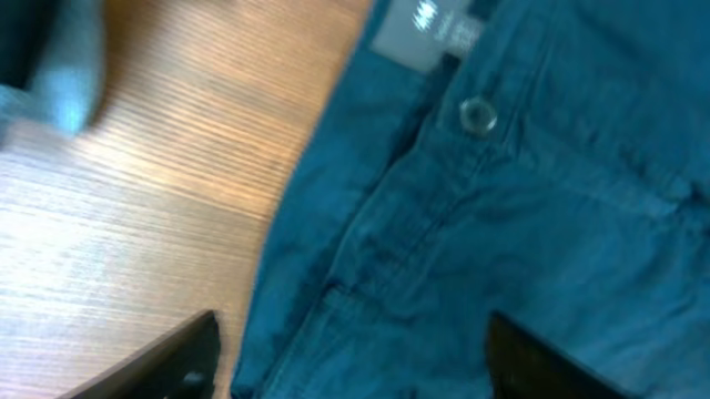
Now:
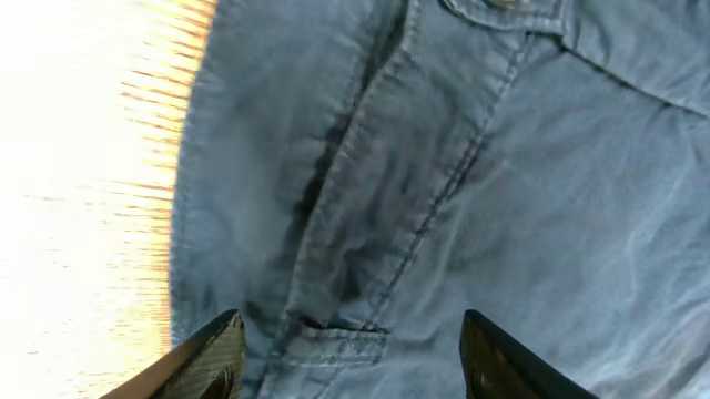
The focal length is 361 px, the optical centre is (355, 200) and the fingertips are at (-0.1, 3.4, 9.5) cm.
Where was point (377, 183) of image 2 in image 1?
[388, 218]
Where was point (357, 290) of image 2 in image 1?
[368, 277]
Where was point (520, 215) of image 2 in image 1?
[481, 251]
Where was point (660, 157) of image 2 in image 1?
[590, 226]
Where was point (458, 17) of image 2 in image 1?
[447, 137]
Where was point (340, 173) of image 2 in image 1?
[367, 210]
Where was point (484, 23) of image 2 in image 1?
[461, 142]
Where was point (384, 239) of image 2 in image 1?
[389, 251]
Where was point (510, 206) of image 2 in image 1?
[475, 245]
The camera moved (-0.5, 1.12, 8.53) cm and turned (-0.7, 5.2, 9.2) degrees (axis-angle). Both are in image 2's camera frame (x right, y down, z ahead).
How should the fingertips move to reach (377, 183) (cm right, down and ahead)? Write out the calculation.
Match in image 1: (388, 218)
Lens distortion: small
Without the rotation = (388, 218) rotated by (0.7, -5.2, -9.2) degrees = (357, 211)
Parallax in y = 211 - 183 = 28 px
Pixels from centre = 211 - 200 = 11 px
Depth = (focal length * move down - pixels from centre * move ahead) / parallax = (361 * 1.12 - 11 * 8.53) / 28 = (404.32 - 93.83) / 28 = 310.49 / 28 = 11.1 cm
Right of the camera = (x - centre x) * depth / focal length = (377 - 355) * 11.1 / 361 = 0.7 cm
Down from the camera = (y - centre y) * depth / focal length = (183 - 200) * 11.1 / 361 = -0.5 cm
From the fingertips = (right, down, depth) - fingertips = (0.7, -0.5, 11.1) - (-0.1, 3.4, 9.5) = (0.8, -3.9, 1.6) cm
Between the fingers? no
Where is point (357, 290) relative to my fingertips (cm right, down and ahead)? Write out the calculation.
Match in image 1: (368, 277)
Lens distortion: small
Without the rotation = (368, 277) rotated by (0.7, -5.2, -9.2) degrees = (347, 272)
Parallax in y = 272 - 290 = -18 px
Pixels from centre = 272 - 200 = 72 px
Depth = (focal length * move down - pixels from centre * move ahead) / parallax = (361 * 1.12 - 72 * 8.53) / (-18) = (404.32 - 614.16) / (-18) = -209.84 / (-18) = 11.7 cm
Right of the camera = (x - centre x) * depth / focal length = (357 - 355) * 11.7 / 361 = 0.1 cm
Down from the camera = (y - centre y) * depth / focal length = (290 - 200) * 11.7 / 361 = 2.9 cm
From the fingertips = (right, down, depth) - fingertips = (0.1, 2.9, 11.7) - (-0.1, 3.4, 9.5) = (0.2, -0.5, 2.2) cm
Between the fingers? no
